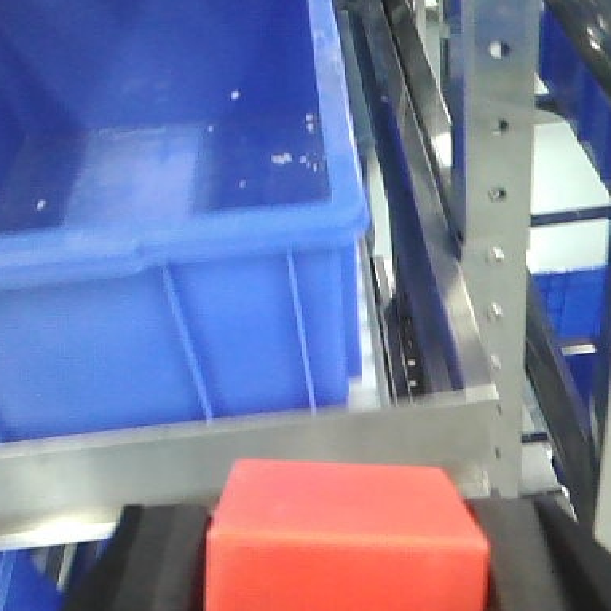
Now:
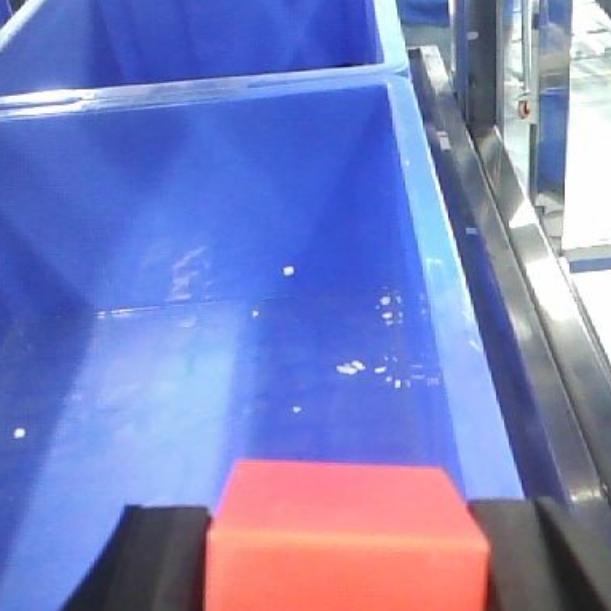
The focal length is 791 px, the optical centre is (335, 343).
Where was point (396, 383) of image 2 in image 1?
[314, 168]
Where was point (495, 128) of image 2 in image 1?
[406, 0]
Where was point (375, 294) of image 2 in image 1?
[300, 112]
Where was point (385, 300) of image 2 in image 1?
[308, 117]
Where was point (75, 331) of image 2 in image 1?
[73, 143]
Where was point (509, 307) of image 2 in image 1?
[396, 115]
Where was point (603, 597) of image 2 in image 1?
on the gripper
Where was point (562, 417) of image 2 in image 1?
[423, 176]
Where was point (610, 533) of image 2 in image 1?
[441, 230]
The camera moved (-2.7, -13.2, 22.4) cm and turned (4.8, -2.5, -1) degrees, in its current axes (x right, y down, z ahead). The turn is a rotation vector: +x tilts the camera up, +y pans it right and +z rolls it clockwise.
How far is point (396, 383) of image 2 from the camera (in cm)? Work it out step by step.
In image 1: (314, 168)
Lens distortion: small
With the camera's turn undone = (314, 168) rotated by (-4.8, 2.5, 1) degrees = (351, 236)
Disparity in y = 236 - 383 = -147 px
Pixels from centre = 236 - 343 = -107 px
Depth = (focal length · move down - pixels from centre · move ahead) / disparity = (791 · (-13.2) - (-107) · 22.4) / (-147) = (-10441.2 - (-2396.8)) / (-147) = -8044.4 / (-147) = 54.7 cm
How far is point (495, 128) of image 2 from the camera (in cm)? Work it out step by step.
In image 1: (406, 0)
Lens distortion: small
With the camera's turn undone = (406, 0) rotated by (-4.8, 2.5, 1) degrees = (443, 76)
Disparity in x = 443 - 495 = -52 px
Pixels from centre = 443 - 335 = 108 px
Depth = (focal length · move right - pixels from centre · move ahead) / disparity = (791 · (-2.7) - 108 · 22.4) / (-52) = (-2135.7 - 2419.2) / (-52) = -4554.9 / (-52) = 87.6 cm
